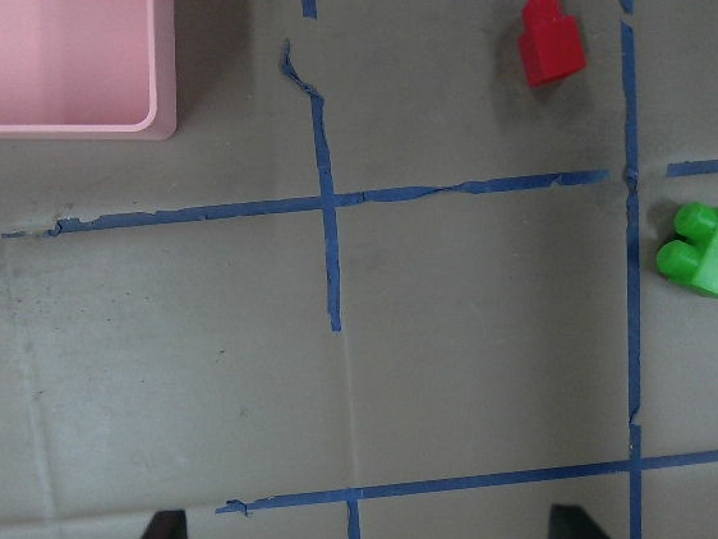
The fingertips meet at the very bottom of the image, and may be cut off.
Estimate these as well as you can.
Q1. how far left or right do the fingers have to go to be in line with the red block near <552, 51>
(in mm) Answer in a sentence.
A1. Compared with the fingertips, the red block near <552, 51> sits off to the side by 151 millimetres to the right.

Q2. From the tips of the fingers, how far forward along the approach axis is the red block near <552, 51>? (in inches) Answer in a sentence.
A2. The gripper's remaining advance to be level with the red block near <552, 51> is 10.9 inches.

